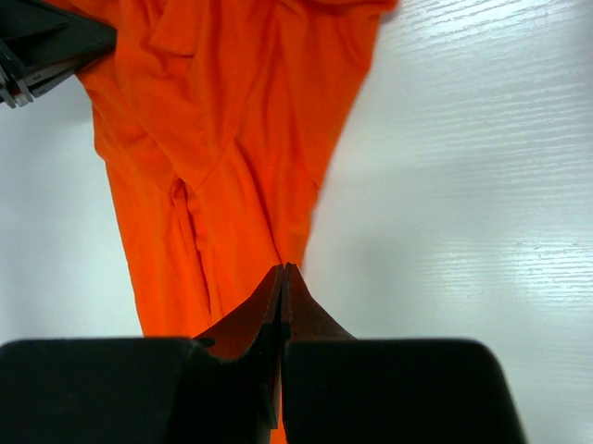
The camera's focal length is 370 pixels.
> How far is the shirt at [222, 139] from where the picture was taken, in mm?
265 millimetres.
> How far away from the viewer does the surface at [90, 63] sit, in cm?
29.8 centimetres.
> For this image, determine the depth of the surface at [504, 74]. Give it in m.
0.206 metres.
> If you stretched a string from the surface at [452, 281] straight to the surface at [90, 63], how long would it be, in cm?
33.1 centimetres.
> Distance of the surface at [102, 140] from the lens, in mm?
321 millimetres.
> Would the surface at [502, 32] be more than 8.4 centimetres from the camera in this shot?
Yep.
